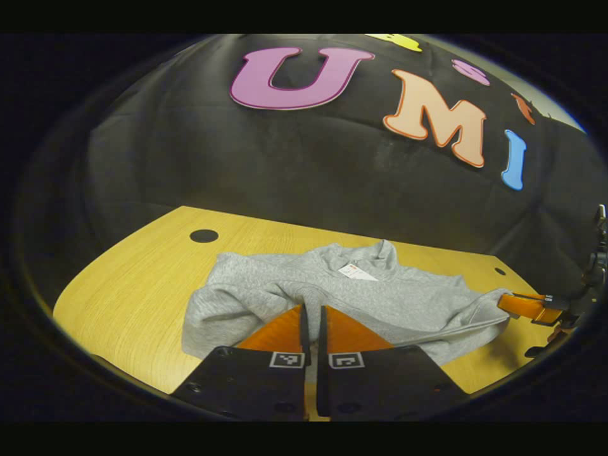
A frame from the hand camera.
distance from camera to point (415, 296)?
Its depth is about 27.5 centimeters.
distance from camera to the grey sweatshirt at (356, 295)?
Its depth is about 26.5 centimeters.
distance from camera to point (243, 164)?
Its depth is about 39.3 centimeters.
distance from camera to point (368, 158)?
Its depth is about 39.7 centimeters.
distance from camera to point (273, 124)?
Its depth is about 35.3 centimeters.
